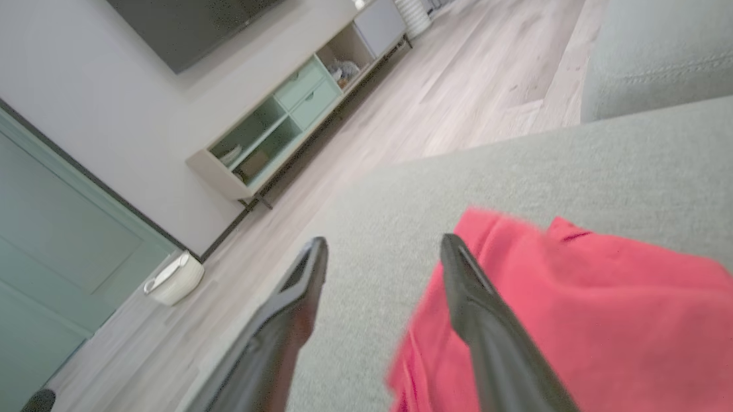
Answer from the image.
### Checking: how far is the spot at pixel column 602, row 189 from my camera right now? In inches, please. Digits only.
8.5

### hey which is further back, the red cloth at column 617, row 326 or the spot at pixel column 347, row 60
spot at pixel column 347, row 60

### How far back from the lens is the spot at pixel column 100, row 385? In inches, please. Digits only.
66.9

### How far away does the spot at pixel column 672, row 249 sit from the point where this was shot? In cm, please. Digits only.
15.8

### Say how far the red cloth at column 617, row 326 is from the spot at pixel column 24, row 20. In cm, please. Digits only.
242.0

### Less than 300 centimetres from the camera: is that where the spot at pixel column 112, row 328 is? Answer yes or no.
yes

